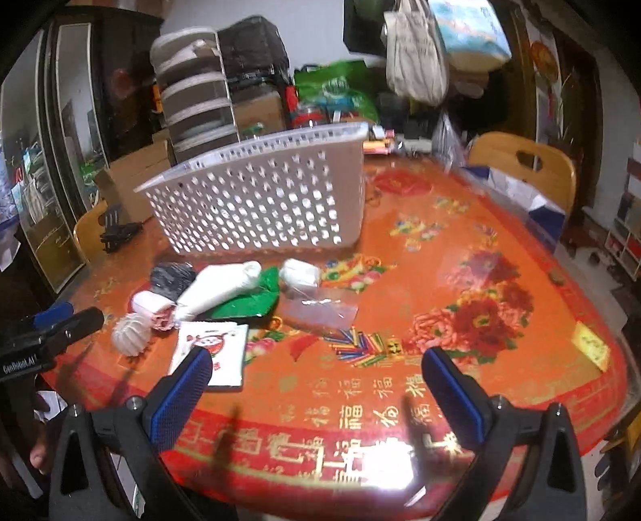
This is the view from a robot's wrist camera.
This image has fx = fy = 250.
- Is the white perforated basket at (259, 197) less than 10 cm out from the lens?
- No
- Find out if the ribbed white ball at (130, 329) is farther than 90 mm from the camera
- Yes
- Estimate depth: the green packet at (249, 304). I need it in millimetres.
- Approximately 204 mm
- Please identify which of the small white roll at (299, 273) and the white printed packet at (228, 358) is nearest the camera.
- The white printed packet
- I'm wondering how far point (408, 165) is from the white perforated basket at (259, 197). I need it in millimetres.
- Approximately 462 mm
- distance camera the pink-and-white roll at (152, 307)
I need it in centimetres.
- Approximately 19.9 cm
